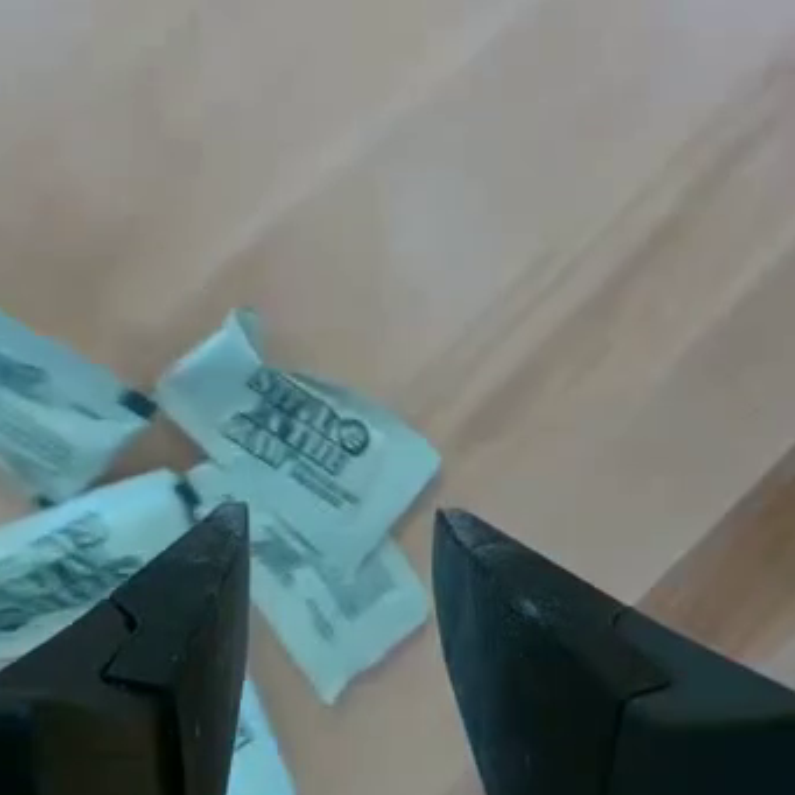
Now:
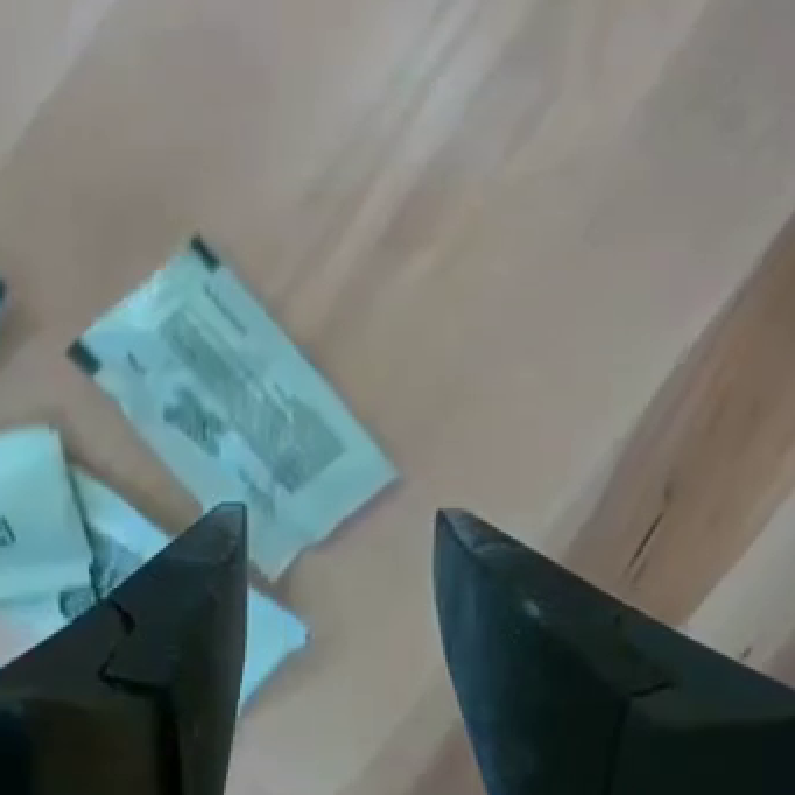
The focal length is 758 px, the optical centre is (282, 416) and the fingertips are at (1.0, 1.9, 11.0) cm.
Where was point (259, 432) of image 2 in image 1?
[330, 567]
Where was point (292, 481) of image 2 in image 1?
[351, 611]
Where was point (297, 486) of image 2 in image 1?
[354, 615]
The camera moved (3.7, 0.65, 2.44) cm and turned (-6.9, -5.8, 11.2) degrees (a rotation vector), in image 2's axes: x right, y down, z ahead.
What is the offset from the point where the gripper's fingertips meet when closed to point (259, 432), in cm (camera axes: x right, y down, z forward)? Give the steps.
Same point in image 1: (330, 567)
Lens distortion: small
Without the rotation = (330, 567) rotated by (6.9, 5.8, -11.2) degrees = (426, 456)
Shift in x = 426 − 259 = 167 px
Pixels from centre = 426 − 282 = 144 px
Depth = (focal length × move right − pixels from centre × move ahead) / shift = (758 × 3.7 − 144 × 2.44) / 167 = (2804.6 − 351.36) / 167 = 2453.24 / 167 = 14.7 cm
Right of the camera = (x − centre x) × depth / focal length = (259 − 282) × 14.7 / 758 = -0.4 cm
Down from the camera = (y − centre y) × depth / focal length = (432 − 416) × 14.7 / 758 = 0.3 cm
From the fingertips = (right, down, depth) − fingertips = (-0.4, 0.3, 14.7) − (1.0, 1.9, 11.0) = (-1.4, -1.6, 3.7) cm
Between the fingers? no
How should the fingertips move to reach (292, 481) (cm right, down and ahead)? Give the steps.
Same point in image 1: (351, 611)
Lens distortion: small
Without the rotation = (351, 611) rotated by (6.9, 5.8, -11.2) degrees = (454, 495)
Shift in x = 454 − 292 = 162 px
Pixels from centre = 454 − 282 = 172 px
Depth = (focal length × move right − pixels from centre × move ahead) / shift = (758 × 3.7 − 172 × 2.44) / 162 = (2804.6 − 419.68) / 162 = 2384.92 / 162 = 14.7 cm
Right of the camera = (x − centre x) × depth / focal length = (292 − 282) × 14.7 / 758 = 0.2 cm
Down from the camera = (y − centre y) × depth / focal length = (481 − 416) × 14.7 / 758 = 1.3 cm
From the fingertips = (right, down, depth) − fingertips = (0.2, 1.3, 14.7) − (1.0, 1.9, 11.0) = (-0.8, -0.6, 3.7) cm
Between the fingers? no
